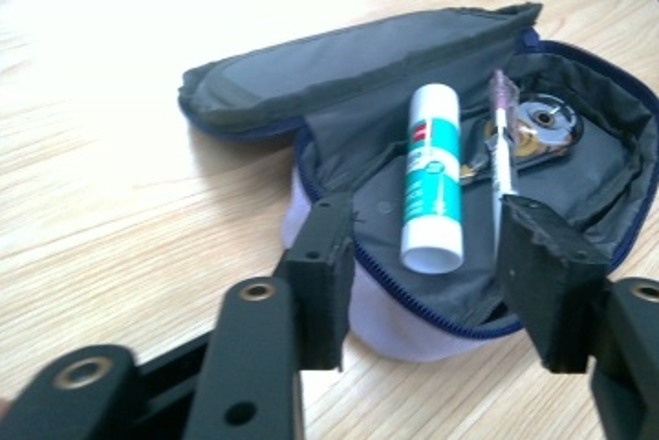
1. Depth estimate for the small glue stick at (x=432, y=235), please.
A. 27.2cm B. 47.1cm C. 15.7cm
C
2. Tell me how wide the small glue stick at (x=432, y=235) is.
2.3cm
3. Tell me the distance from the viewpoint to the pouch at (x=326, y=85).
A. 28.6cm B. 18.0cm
B
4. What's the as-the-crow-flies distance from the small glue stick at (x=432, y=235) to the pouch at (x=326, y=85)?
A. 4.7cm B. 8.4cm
B
